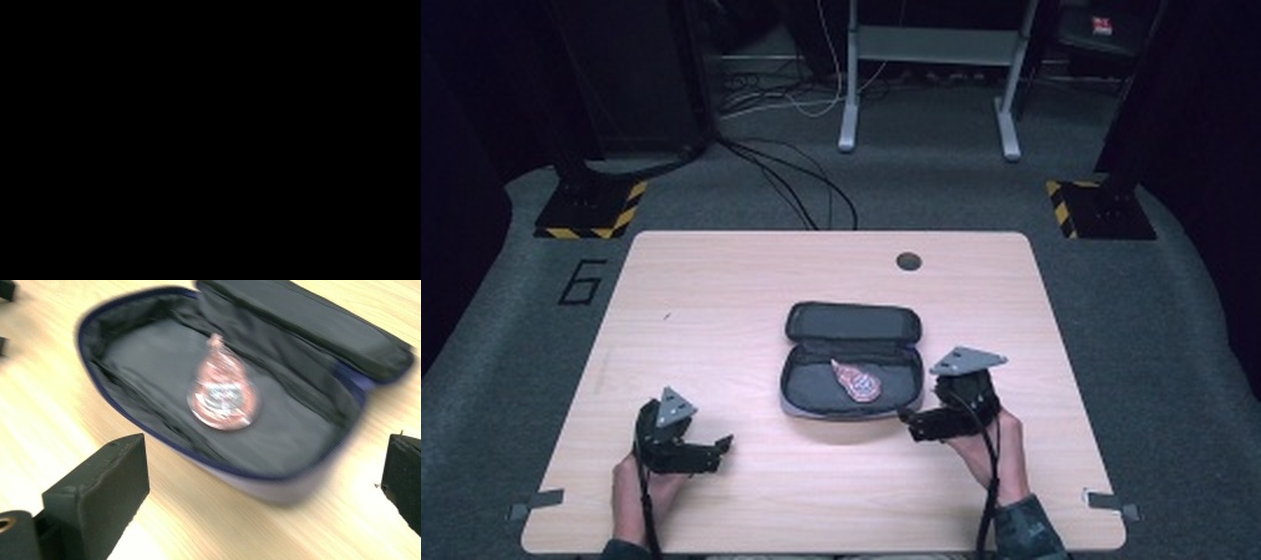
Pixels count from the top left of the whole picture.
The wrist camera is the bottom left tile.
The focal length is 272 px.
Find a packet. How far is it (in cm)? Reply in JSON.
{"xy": [223, 389], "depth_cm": 22.2}
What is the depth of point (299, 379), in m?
0.22
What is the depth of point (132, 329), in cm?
25.1
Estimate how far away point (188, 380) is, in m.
0.23
